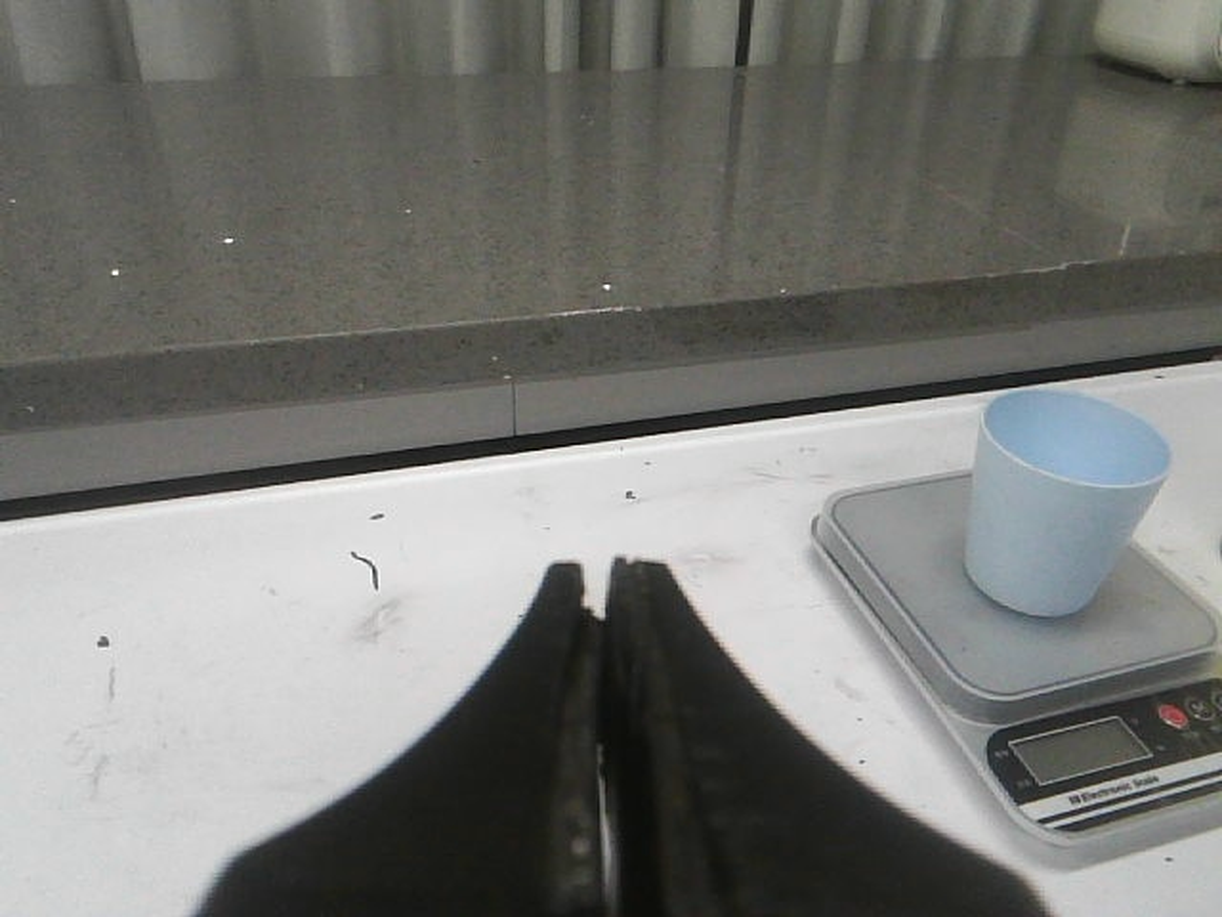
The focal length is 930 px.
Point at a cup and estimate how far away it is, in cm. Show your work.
Pixel: (1045, 545)
Opposite edges: (996, 601), (1097, 399)
Size in pixels = sqrt((1097 - 996)**2 + (601 - 399)**2) = 226 px
Actual size ~ 10.1 cm
Distance = focal length * actual size / size in pixels = 930 * 10.1 / 226 = 41.6 cm
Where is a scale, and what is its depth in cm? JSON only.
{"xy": [1083, 715], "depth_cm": 39.6}
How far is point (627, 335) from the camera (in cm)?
56.3
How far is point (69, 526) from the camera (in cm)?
51.9
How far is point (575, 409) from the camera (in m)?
0.591
